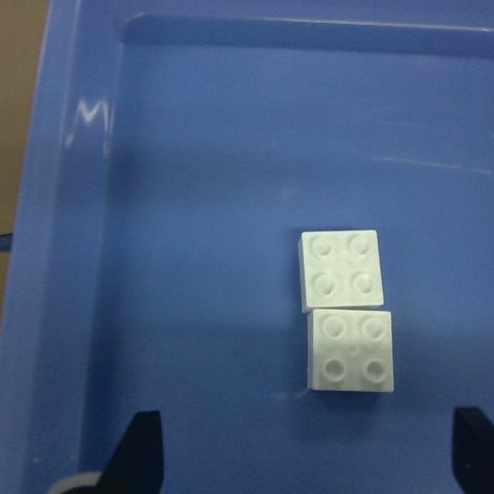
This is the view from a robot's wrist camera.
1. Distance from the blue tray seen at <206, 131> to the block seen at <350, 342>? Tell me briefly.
Looks like 13.1 centimeters.
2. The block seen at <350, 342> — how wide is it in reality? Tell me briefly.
Close to 3.7 centimeters.
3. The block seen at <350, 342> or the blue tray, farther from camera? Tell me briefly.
Farther: the blue tray
